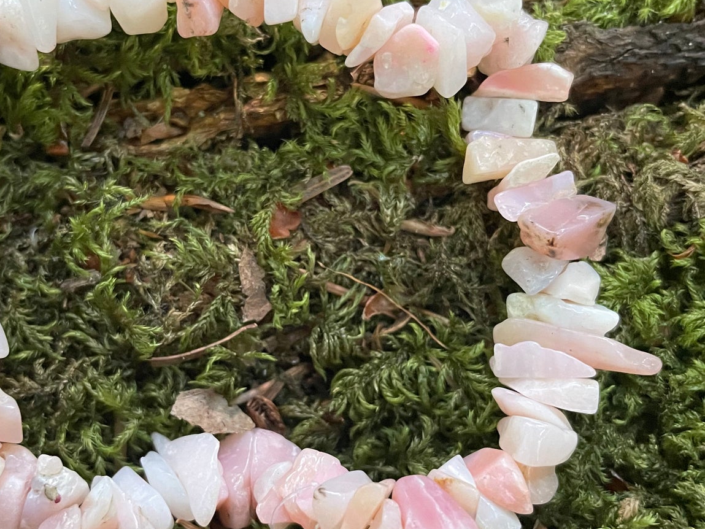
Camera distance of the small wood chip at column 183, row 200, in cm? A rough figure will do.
9 cm.
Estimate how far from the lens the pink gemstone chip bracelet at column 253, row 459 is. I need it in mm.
88 mm.
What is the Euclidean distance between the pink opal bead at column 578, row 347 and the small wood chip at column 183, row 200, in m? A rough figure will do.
0.04 m.
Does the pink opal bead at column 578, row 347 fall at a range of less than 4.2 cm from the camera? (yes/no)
No.
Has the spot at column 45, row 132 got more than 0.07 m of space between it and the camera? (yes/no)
Yes.
